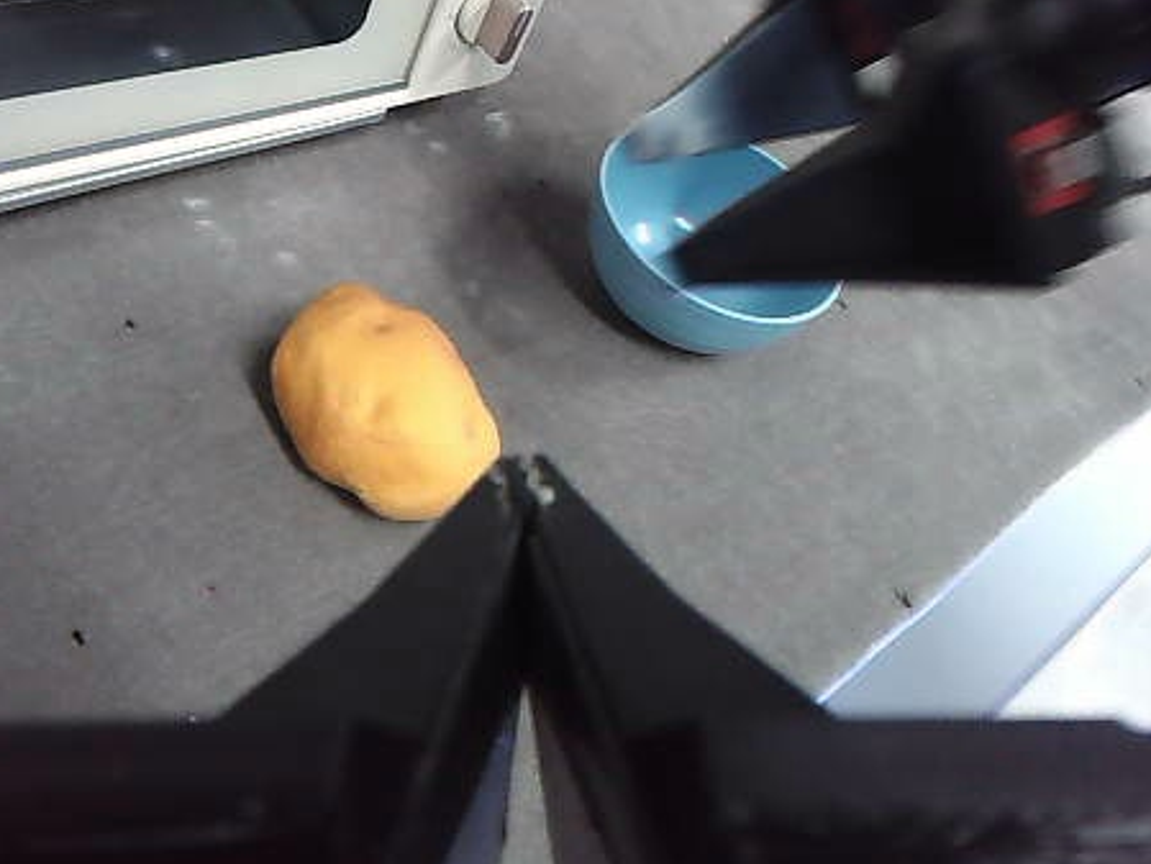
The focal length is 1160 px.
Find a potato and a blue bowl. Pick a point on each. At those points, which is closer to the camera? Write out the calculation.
Potato: pixel (385, 414), depth ≈ 40.0 cm
Blue bowl: pixel (647, 206), depth ≈ 56.1 cm
Depths: 40.0 < 56.1
Answer: potato
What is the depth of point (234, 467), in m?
0.417
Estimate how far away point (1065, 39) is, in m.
0.295
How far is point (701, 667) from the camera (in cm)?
8.4
